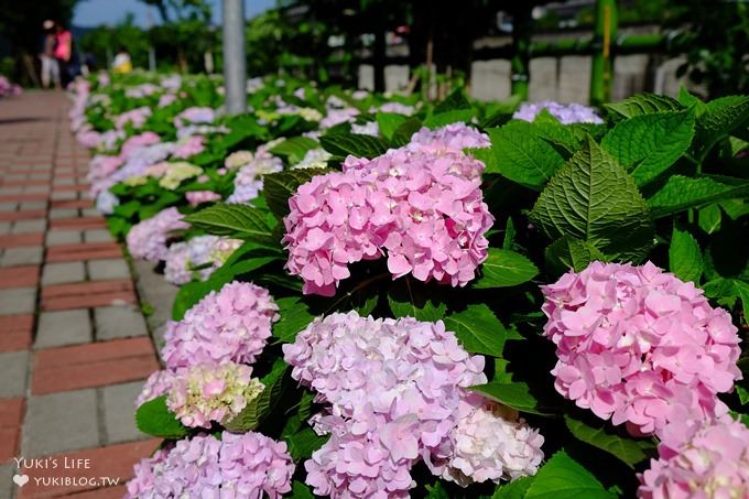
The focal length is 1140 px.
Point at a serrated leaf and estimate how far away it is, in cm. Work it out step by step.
Pixel: (596, 205)
Edges: (554, 175), (650, 245)
Size in the image = sqrt((650 - 554)**2 + (245 - 175)**2) = 119 px
True size ~ 9.8 cm
Depth = focal length * true size / size in the image = 1140 * 9.8 / 119 = 93.9 cm
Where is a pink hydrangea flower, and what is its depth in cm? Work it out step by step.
Pixel: (392, 218)
Edges: (282, 240), (482, 201)
Size in the image = sqrt((482 - 282)**2 + (240 - 201)**2) = 204 px
True size ~ 17.3 cm
Depth = focal length * true size / size in the image = 1140 * 17.3 / 204 = 96.7 cm
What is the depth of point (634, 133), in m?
0.984
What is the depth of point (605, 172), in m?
0.933
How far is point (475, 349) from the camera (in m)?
0.953
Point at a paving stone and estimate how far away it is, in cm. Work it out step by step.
Pixel: (61, 423)
Edges: (22, 441), (96, 405)
Size in the image = sqrt((96 - 22)**2 + (441 - 405)**2) = 82 px
True size ~ 9.9 cm
Depth = focal length * true size / size in the image = 1140 * 9.9 / 82 = 137.6 cm
